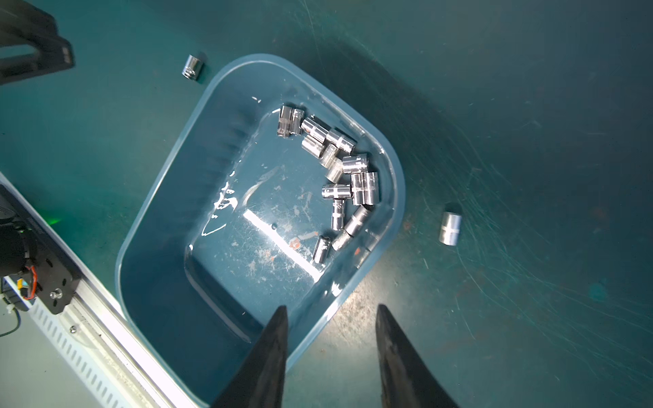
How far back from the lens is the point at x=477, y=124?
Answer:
18.2 cm
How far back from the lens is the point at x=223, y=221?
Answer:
23.8 cm
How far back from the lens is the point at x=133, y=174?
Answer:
26.7 cm
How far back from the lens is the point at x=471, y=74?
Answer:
18.1 cm
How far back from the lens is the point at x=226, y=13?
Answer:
23.0 cm
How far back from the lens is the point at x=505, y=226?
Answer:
18.0 cm
